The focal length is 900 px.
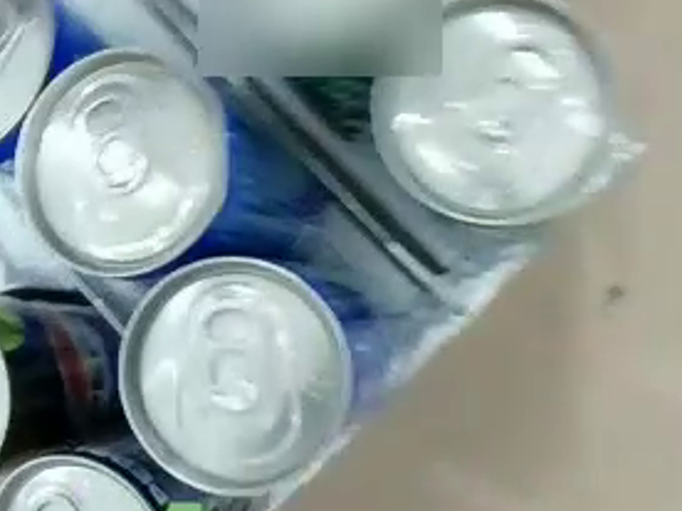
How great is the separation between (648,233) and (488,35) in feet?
0.523

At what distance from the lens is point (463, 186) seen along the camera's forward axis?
0.186 meters

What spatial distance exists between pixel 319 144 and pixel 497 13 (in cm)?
15.3

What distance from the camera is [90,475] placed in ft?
0.700

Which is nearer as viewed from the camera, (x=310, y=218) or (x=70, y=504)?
(x=70, y=504)

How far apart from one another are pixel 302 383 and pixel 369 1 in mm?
85

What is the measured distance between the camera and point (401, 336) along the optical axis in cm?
32.4

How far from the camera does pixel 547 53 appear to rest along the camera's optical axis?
0.605 ft

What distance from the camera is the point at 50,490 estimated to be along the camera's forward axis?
0.215 metres

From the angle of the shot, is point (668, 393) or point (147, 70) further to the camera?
point (668, 393)

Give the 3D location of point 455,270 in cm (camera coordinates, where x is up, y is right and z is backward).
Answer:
(-0.5, 4.1, -32.1)

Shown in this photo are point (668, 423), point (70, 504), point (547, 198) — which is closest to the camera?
point (547, 198)

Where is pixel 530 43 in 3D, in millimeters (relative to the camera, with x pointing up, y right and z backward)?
(46, 40, -185)

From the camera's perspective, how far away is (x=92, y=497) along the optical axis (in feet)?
0.701

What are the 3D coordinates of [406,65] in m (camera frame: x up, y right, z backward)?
(0.041, 0.014, -0.188)

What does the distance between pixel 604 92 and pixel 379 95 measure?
0.159 ft

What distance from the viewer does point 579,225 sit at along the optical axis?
1.050 ft

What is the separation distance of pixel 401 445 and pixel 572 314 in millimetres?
80

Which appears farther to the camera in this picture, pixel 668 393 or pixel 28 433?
pixel 668 393

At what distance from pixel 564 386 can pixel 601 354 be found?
18mm

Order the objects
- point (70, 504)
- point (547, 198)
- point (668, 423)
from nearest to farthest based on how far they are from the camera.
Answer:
1. point (547, 198)
2. point (70, 504)
3. point (668, 423)

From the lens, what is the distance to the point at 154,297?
194mm

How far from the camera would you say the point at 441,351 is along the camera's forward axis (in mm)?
326
